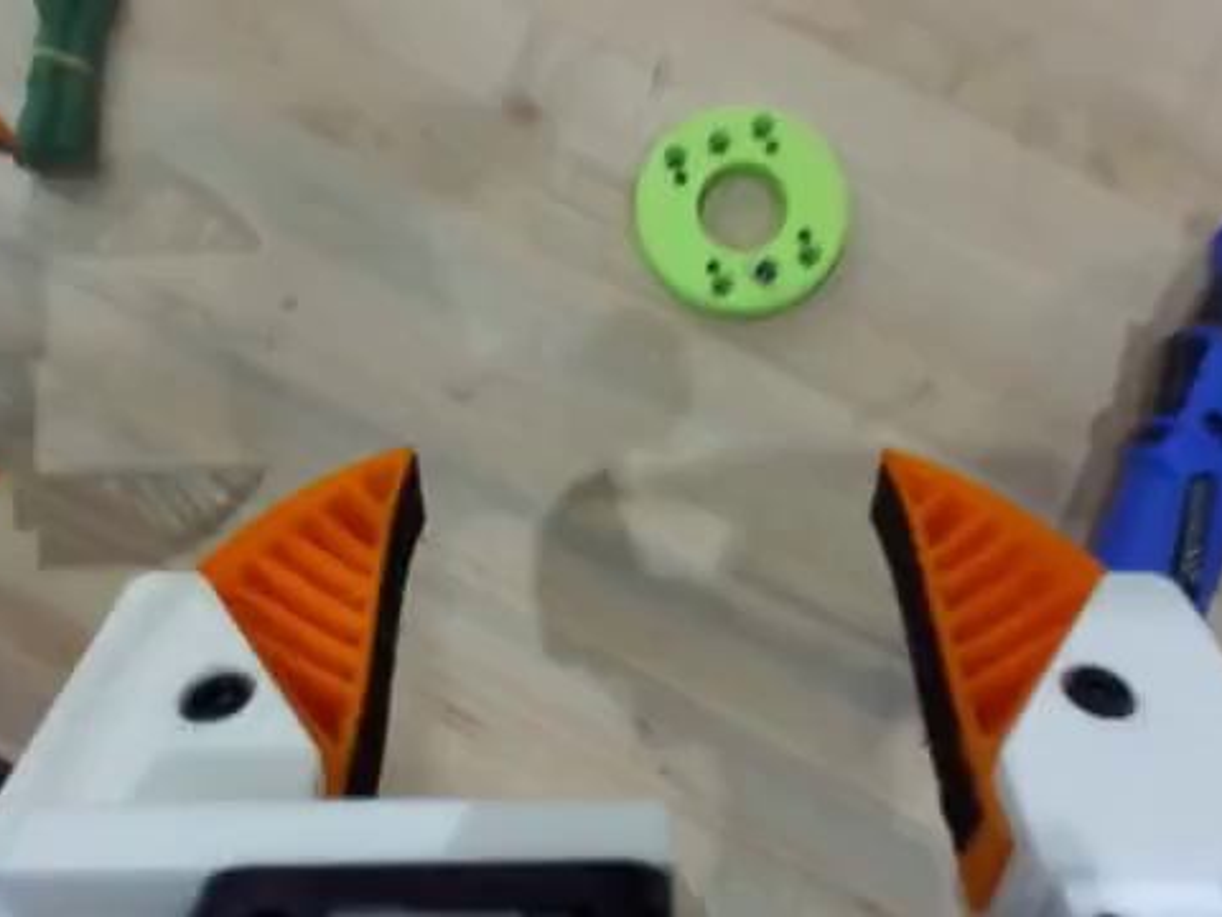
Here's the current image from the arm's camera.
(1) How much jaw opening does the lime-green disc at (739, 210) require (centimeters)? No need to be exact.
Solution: 9 centimeters.
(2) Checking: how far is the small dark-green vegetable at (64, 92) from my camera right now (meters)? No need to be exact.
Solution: 0.40 meters.
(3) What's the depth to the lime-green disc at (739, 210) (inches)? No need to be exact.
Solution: 16 inches.
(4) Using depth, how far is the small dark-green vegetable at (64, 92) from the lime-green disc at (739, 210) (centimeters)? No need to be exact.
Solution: 29 centimeters.
